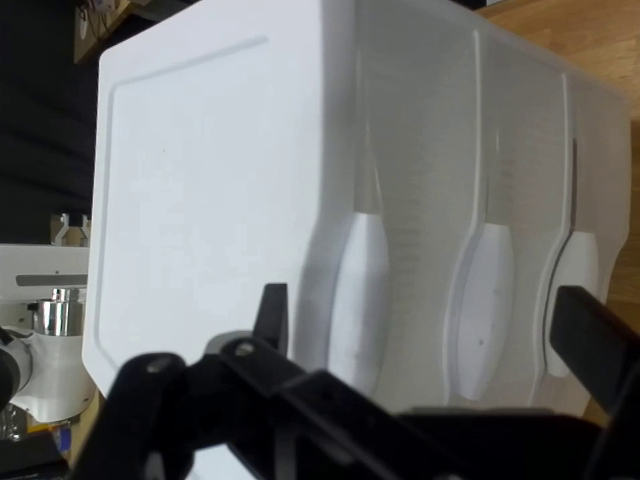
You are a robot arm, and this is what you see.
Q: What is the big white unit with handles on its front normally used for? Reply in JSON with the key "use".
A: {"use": "storing things"}
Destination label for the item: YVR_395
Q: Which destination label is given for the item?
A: The item's destination label is YVR_395.
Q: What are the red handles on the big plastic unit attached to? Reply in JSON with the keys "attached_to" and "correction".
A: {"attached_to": "the fronts of the drawers", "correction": "The handles are white, not red."}
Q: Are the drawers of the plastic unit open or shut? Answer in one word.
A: Shut
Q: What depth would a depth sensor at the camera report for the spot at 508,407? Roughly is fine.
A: About 26 cm.
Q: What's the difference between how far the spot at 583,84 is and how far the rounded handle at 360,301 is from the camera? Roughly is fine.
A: About 10 cm.
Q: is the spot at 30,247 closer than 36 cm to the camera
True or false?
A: False.
